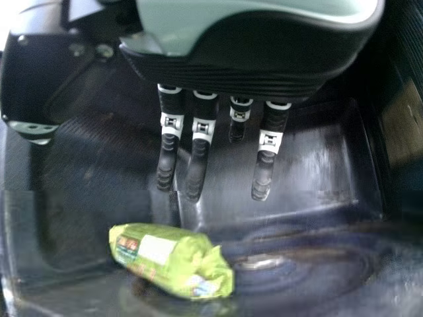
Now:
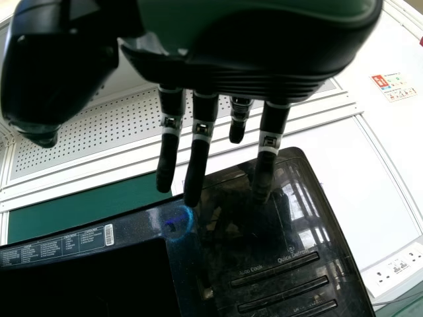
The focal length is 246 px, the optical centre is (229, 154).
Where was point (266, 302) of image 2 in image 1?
out of view
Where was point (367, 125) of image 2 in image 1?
out of view
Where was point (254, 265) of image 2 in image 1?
out of view
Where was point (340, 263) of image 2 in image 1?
out of view
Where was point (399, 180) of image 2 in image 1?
out of view
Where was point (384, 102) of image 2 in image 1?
out of view
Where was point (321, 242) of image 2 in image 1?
out of view
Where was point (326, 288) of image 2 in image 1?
out of view
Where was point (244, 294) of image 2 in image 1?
out of view
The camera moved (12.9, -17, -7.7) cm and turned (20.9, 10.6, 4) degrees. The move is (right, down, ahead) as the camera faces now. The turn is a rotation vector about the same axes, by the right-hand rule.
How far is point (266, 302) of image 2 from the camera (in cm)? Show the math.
In image 1: out of view, so can't triangulate
Depth ≈ 14.5 cm
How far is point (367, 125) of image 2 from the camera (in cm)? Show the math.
In image 1: out of view, so can't triangulate
Depth ≈ 60.9 cm
